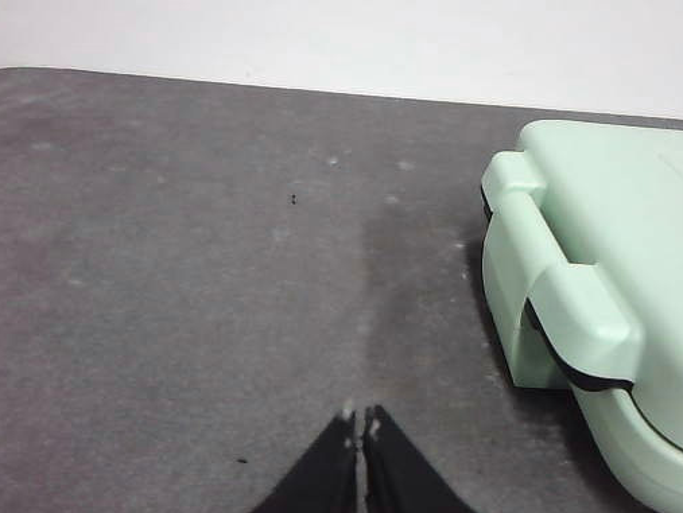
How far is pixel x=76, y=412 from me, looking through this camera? approx. 272 mm
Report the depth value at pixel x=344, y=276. approx. 378 mm
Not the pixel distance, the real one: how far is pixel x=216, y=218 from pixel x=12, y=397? approx. 186 mm
